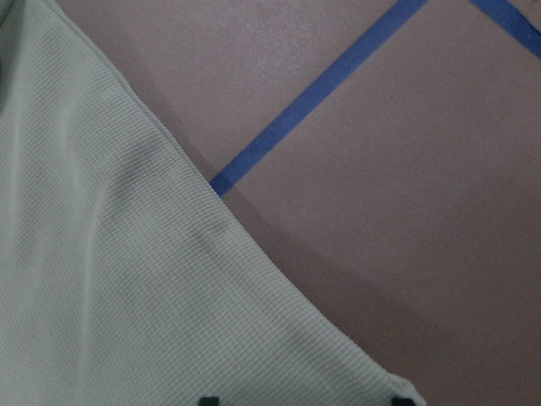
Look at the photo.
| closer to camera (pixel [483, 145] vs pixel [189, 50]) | pixel [483, 145] |
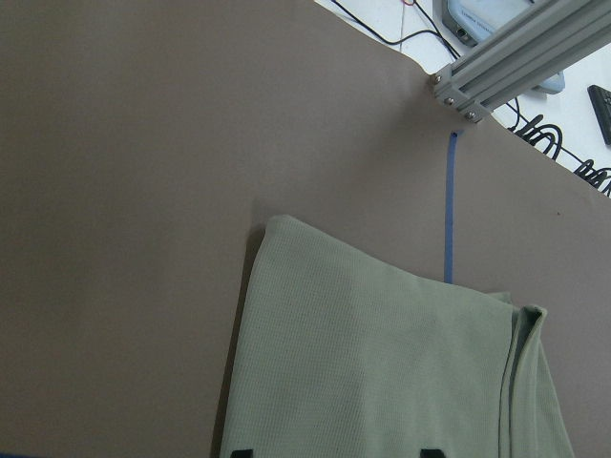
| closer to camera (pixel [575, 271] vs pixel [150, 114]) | pixel [150, 114] |
